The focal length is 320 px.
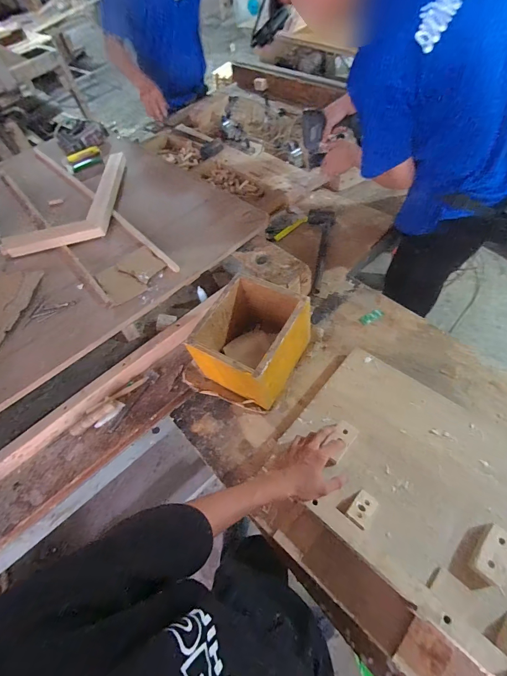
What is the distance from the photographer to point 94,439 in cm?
76.3

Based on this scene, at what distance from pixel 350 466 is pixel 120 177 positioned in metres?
1.192

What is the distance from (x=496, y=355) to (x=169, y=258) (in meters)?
1.671

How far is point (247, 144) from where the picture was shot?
130.5cm

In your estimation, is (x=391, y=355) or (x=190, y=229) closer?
(x=391, y=355)

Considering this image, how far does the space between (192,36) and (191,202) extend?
3.939 feet

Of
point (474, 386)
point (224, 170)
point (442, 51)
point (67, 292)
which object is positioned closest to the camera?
point (442, 51)

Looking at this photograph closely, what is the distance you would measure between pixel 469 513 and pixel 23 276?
3.829 feet

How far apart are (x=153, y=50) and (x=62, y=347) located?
158.3 cm

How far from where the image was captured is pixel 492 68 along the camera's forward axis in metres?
0.627

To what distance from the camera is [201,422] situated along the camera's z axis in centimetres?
73.6

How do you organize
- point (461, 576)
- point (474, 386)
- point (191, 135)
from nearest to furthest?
point (461, 576)
point (474, 386)
point (191, 135)

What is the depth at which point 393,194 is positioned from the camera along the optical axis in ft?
3.583

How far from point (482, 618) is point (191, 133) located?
1769 mm

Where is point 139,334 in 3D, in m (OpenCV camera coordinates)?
(-0.327, -0.010, 0.924)

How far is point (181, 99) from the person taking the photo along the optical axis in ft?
5.590

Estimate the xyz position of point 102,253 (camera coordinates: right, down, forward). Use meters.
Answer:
(-0.429, -0.242, 0.921)

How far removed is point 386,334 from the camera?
79.7 centimetres

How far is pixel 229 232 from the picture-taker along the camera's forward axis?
915 millimetres

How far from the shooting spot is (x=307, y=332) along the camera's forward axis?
762 millimetres

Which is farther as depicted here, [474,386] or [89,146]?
[89,146]

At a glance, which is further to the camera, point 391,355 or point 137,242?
point 137,242

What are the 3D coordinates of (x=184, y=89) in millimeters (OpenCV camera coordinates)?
(-363, -1299, 1689)
